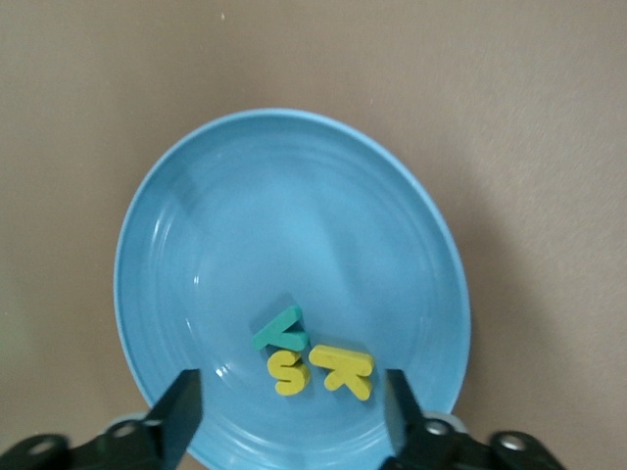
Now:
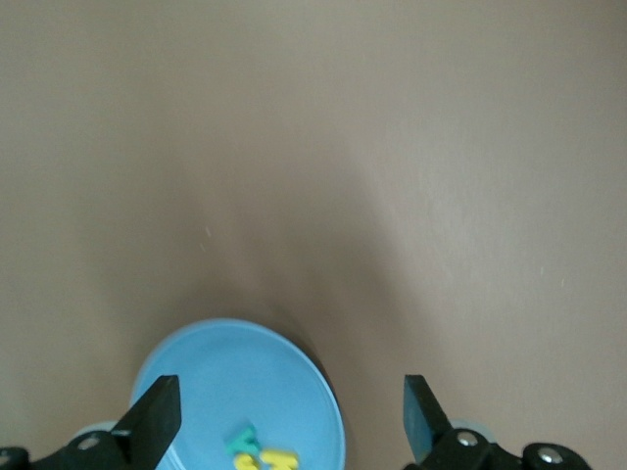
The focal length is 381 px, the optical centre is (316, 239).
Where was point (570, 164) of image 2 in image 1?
out of view
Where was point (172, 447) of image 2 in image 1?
[176, 335]
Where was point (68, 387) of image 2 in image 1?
[50, 250]
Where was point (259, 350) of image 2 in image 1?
[311, 173]
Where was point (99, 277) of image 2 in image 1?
[82, 87]
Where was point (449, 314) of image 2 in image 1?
out of view
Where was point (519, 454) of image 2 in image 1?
on the gripper
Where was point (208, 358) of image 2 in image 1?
[228, 194]
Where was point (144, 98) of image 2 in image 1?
out of view
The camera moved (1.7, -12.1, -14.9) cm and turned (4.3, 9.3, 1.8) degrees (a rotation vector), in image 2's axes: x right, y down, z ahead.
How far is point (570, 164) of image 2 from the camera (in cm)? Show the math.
Same point in image 1: out of view, so can't triangulate
Depth by eye ≈ 29.8 cm
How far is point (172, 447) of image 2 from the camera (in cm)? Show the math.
Same point in image 1: (176, 335)
Lens distortion: small
Corrected for the turn = (176, 335) rotated by (-4.3, -9.3, -1.8) degrees = (100, 381)
Disparity in x = 100 − 172 = -72 px
Pixels from centre = 100 − 316 = -216 px
Depth = (focal length × move right − pixels from centre × move ahead) ÷ disparity = (381 × 1.7 − (-216) × (-14.9)) ÷ (-72) = (647.7 − 3218.4) ÷ (-72) = -2570.7 ÷ (-72) = 35.7 cm
